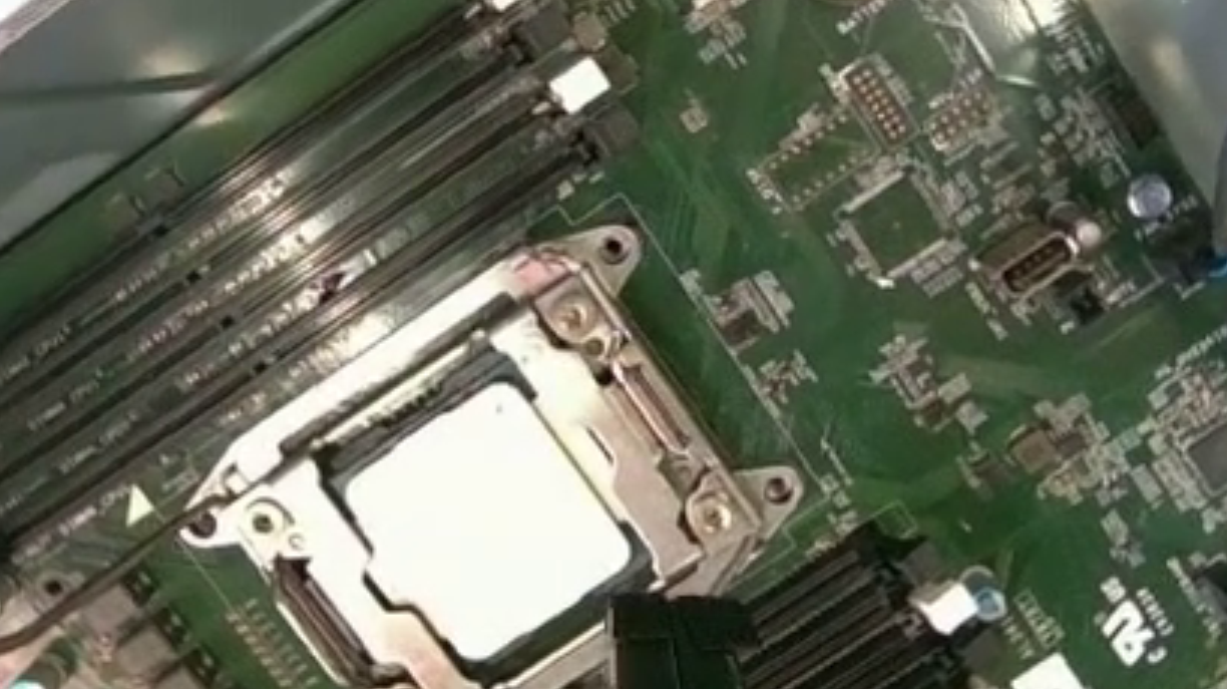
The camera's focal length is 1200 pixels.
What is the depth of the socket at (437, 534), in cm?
23.2
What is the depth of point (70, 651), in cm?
23.2
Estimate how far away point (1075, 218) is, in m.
0.216
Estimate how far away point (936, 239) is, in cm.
22.5
